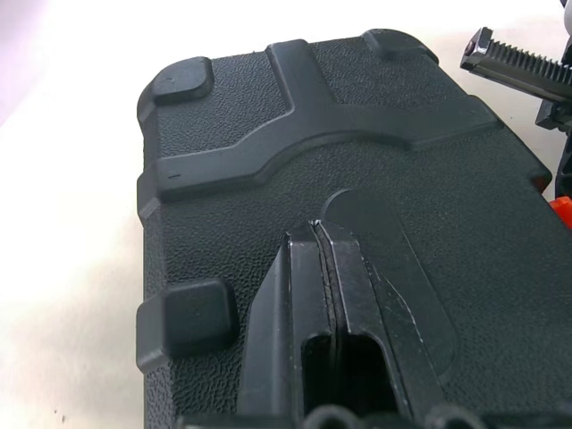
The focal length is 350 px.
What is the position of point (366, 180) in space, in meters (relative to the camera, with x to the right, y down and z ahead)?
(0.024, -0.011, 0.107)

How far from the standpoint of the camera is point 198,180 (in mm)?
103

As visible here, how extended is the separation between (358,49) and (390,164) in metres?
0.06

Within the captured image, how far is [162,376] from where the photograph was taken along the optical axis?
81 mm

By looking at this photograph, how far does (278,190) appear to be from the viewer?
104 mm

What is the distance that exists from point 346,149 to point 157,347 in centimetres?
7.8

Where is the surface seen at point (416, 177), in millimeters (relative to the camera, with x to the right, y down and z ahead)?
(40, -12, 108)

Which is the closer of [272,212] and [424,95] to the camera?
[272,212]

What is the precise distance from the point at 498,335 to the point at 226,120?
10.0 cm

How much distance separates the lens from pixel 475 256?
95 millimetres

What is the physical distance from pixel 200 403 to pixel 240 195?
0.05m

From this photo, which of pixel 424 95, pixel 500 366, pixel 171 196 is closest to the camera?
pixel 500 366

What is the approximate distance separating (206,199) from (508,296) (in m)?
0.09

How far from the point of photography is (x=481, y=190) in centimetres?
10.7

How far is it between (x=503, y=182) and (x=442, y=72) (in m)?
0.05

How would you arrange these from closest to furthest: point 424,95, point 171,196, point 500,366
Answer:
point 500,366 < point 171,196 < point 424,95

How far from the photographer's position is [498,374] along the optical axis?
3.14 inches

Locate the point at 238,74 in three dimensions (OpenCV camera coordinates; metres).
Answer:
(-0.019, -0.054, 0.135)

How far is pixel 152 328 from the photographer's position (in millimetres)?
82

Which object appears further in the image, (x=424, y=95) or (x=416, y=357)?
(x=424, y=95)

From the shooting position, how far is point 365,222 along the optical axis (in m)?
0.10

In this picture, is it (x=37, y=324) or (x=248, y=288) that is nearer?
(x=248, y=288)

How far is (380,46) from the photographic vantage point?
0.14m
